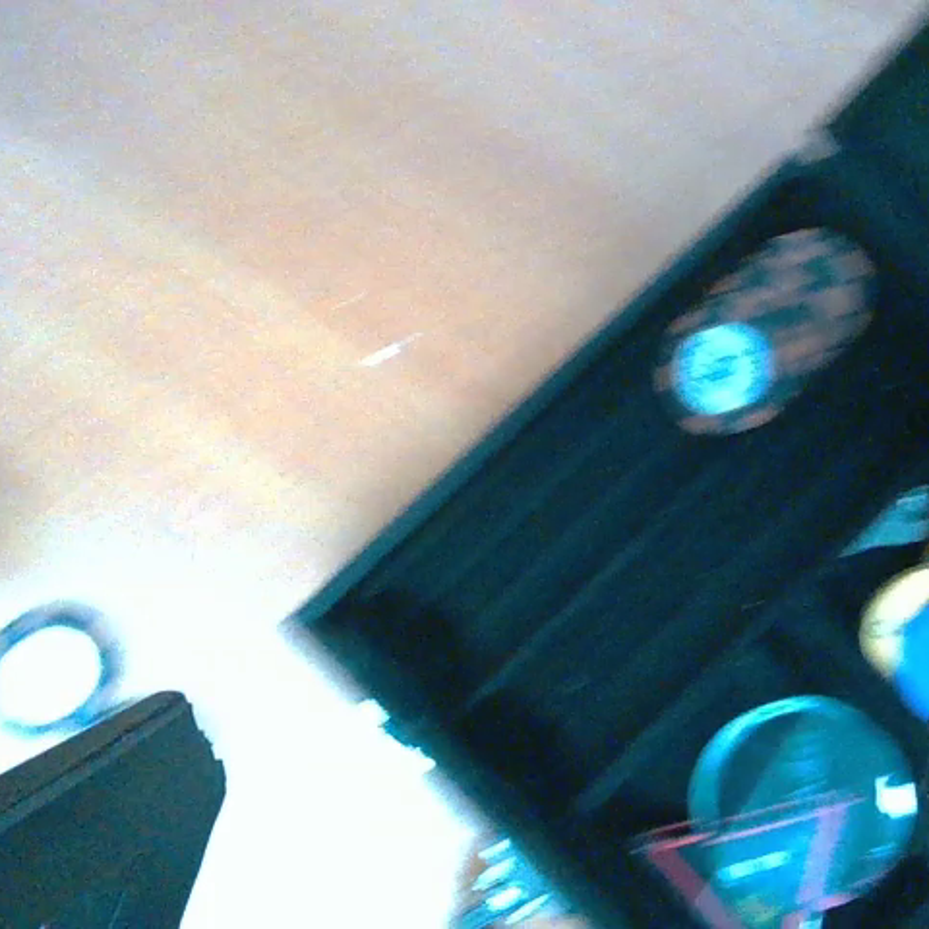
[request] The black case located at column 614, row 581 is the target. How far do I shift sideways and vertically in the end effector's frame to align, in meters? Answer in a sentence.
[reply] Aligning the claw with the black case located at column 614, row 581 in the gripper frame takes 0.015 m right and 0.066 m down.
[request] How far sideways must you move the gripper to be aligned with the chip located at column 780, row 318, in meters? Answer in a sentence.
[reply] The TCP must translate sideways to align with the chip located at column 780, row 318, by 0.062 m right.
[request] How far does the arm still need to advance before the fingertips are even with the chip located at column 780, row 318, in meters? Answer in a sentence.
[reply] Along the gripper's pointing direction, the chip located at column 780, row 318 lies ahead of the fingertips by 0.147 m.
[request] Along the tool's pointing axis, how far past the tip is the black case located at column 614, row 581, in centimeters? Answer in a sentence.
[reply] The forward distance from the fingertips along the tool axis to the black case located at column 614, row 581 is 12.9 cm.
